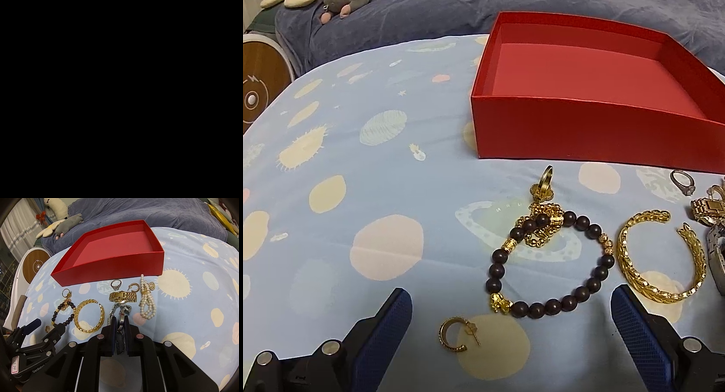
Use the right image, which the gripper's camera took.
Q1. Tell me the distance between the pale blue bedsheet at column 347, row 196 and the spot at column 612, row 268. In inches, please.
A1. 7.1 in.

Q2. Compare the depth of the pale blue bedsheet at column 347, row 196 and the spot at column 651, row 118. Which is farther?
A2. The pale blue bedsheet at column 347, row 196.

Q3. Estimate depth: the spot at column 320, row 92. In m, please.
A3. 0.318 m.

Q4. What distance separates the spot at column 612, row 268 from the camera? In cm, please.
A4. 12.9 cm.

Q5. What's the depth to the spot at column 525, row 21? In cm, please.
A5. 30.0 cm.

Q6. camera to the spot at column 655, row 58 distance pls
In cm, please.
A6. 29.9 cm.

